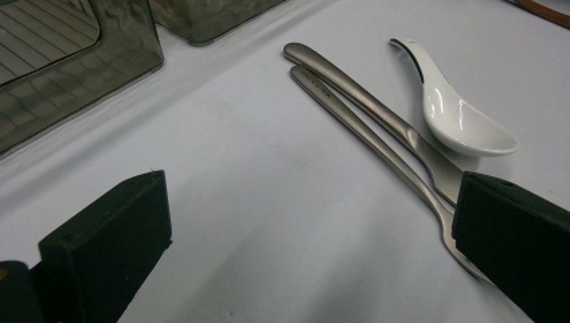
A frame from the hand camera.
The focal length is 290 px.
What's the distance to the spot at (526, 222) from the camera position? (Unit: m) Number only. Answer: 0.066
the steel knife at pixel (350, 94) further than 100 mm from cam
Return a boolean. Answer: true
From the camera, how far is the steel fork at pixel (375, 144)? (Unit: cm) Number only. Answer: 15.9
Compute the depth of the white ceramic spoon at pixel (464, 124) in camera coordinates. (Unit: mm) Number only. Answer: 168
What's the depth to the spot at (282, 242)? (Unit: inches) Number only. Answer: 5.0
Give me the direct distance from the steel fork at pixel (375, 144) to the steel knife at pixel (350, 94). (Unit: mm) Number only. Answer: 43
